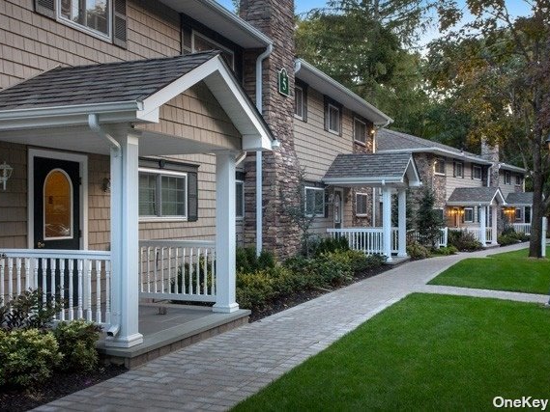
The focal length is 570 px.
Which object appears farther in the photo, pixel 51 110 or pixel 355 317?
pixel 355 317

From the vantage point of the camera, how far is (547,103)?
15.9 meters

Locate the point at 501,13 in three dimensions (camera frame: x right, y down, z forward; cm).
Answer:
(786, -668, 1960)

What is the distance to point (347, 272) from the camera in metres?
14.5

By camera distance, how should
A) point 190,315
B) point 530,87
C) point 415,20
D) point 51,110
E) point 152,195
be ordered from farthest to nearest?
1. point 415,20
2. point 530,87
3. point 152,195
4. point 190,315
5. point 51,110

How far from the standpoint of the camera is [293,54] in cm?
1522

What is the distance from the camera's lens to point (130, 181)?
21.1ft

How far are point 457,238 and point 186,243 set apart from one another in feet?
69.6

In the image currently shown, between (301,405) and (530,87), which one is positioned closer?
(301,405)

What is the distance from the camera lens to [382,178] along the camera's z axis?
1785 cm

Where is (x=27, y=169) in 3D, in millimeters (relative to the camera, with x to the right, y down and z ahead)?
(-3333, -495, 7713)

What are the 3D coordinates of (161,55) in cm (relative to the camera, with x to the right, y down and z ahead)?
(-215, -287, 1085)

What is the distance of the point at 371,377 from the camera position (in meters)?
5.90

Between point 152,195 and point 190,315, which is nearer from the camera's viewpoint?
point 190,315

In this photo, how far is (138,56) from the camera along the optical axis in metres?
10.2

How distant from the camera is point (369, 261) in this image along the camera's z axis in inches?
663

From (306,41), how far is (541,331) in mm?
26569

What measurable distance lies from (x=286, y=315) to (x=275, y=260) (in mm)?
4261

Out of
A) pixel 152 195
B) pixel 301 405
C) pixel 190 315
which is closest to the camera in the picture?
pixel 301 405

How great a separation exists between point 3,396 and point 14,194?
3.04m

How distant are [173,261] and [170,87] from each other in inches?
214

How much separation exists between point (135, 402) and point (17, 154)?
4017 millimetres

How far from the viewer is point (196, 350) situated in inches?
283
